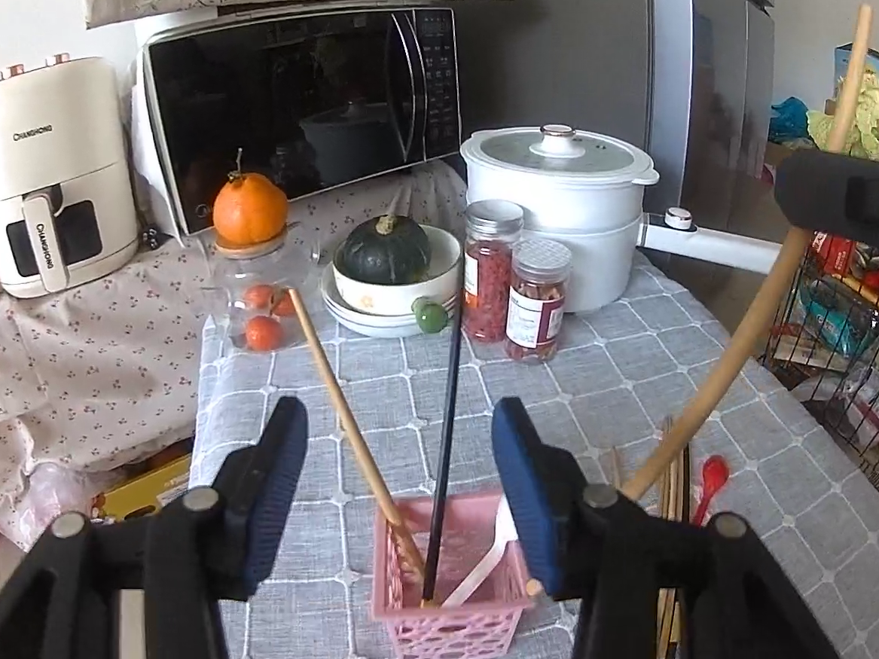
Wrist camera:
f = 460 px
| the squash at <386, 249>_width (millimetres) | 102 |
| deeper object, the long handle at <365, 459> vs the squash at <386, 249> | squash |
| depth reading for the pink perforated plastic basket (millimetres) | 188 |
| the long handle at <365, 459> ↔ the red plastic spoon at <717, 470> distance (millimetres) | 314 |
